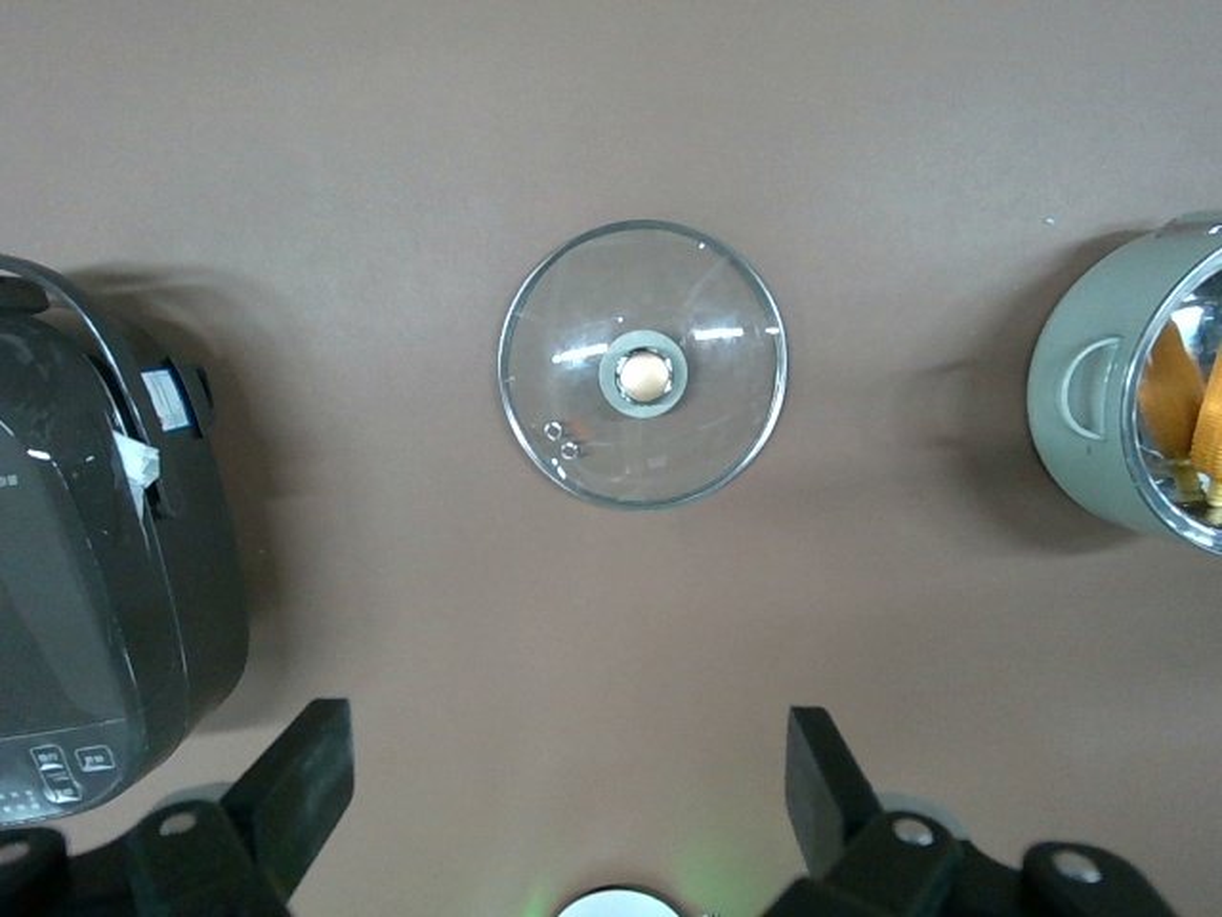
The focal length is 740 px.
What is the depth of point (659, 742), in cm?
69.3
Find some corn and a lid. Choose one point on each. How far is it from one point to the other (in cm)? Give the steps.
Corn: pixel (1167, 384), depth ≈ 56.8 cm
Lid: pixel (640, 363), depth ≈ 58.1 cm
Gap in the image plane ≈ 40.9 cm
Depth gap = 58.1 − 56.8 = 1.3 cm
Total distance = √(gap in the image plane² + depth gap²) = √(40.9² + 1.3²) = 40.9 cm
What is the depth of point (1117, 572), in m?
0.666
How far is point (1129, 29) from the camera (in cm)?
58.0
